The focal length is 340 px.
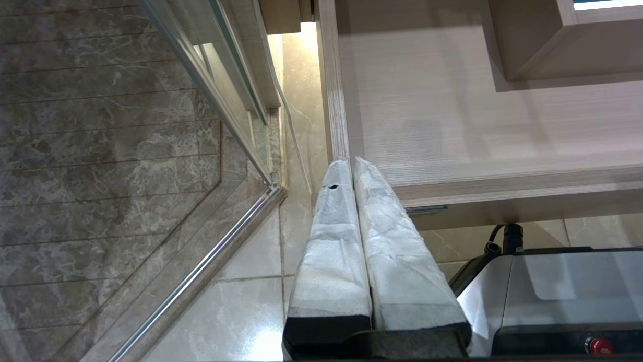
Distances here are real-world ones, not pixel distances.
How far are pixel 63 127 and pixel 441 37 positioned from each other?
0.75 meters

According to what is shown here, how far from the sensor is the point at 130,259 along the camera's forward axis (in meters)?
0.63

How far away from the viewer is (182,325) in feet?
2.01

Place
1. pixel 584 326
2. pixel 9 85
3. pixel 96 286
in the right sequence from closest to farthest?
pixel 584 326, pixel 96 286, pixel 9 85

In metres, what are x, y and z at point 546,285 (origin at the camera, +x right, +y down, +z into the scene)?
(0.280, 0.131, 0.422)

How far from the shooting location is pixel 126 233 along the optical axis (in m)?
0.64

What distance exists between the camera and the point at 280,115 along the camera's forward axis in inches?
27.87

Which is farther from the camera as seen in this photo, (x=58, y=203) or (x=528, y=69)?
(x=58, y=203)

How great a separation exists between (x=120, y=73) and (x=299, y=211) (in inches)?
19.47

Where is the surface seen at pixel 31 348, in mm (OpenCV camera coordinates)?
(-513, 295, 594)

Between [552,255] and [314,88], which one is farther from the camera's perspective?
[314,88]

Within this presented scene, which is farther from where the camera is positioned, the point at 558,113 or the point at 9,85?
the point at 9,85

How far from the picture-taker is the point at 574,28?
382 millimetres

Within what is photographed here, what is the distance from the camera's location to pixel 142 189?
66.6 cm

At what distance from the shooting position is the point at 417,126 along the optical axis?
0.47m

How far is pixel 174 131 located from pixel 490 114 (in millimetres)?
588

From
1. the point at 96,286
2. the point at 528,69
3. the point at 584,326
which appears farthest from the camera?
the point at 96,286

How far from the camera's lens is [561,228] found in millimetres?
683

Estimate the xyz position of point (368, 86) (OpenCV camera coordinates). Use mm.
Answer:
(64, -131, 480)

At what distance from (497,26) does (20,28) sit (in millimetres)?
969

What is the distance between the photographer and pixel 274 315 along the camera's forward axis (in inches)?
24.31

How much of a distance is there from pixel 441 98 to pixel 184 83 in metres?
0.54

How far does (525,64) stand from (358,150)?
242 mm
